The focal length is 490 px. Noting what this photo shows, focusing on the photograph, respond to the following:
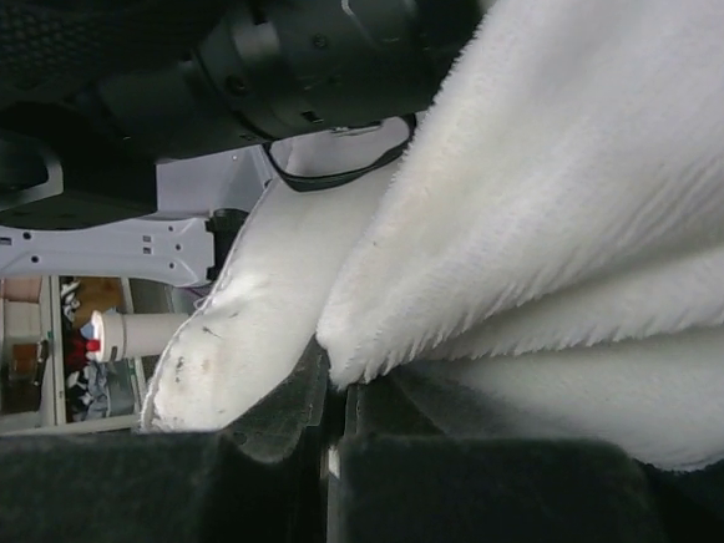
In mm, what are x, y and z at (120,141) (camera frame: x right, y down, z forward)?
(-69, -37, 139)

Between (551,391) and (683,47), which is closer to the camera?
(683,47)

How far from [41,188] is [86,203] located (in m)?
0.01

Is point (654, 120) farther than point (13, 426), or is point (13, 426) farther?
point (13, 426)

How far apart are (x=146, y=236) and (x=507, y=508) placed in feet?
1.54

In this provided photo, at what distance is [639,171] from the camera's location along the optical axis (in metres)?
0.08

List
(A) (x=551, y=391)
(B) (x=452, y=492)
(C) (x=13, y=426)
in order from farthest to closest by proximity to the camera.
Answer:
(C) (x=13, y=426) → (A) (x=551, y=391) → (B) (x=452, y=492)

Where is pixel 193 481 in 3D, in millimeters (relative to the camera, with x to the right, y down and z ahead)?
(-11, 14, 32)

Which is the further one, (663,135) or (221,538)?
(663,135)

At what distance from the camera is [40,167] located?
144 mm

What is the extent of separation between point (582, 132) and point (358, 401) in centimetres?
6.3

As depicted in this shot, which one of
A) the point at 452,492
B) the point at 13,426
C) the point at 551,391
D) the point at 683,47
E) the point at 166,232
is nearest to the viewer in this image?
the point at 452,492

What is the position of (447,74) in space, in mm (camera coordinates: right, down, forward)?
(18, -42, 105)

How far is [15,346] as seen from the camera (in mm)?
2011

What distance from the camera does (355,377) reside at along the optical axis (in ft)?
0.33

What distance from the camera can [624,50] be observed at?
0.09 metres

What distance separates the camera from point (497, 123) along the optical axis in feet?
0.30

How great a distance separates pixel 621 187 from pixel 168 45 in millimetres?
102

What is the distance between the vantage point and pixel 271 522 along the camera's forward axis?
5.2cm

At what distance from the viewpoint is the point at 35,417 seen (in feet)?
6.42

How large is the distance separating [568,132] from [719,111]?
0.02 meters

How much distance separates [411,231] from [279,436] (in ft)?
0.15

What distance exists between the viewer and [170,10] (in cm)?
10.9
